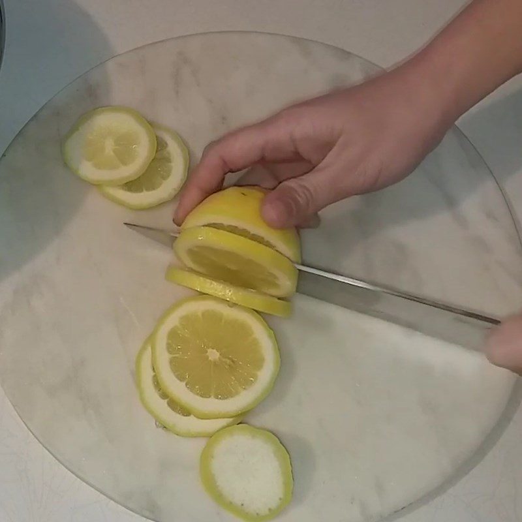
dist the kitchen knife @ (377, 301) to the round lemon slice @ (214, 357)	91mm
lens-to-kitchen knife @ (377, 301) distance	564mm
the round lemon slice @ (214, 357) camera distance	555mm
lens-to-point (486, 333) distance	554mm
point (483, 293) camera depth	583mm
distance from camera to point (51, 220)	591mm
point (483, 293)–point (486, 333) distance	36mm
Euclidean distance point (51, 220) to point (473, 393)	248mm
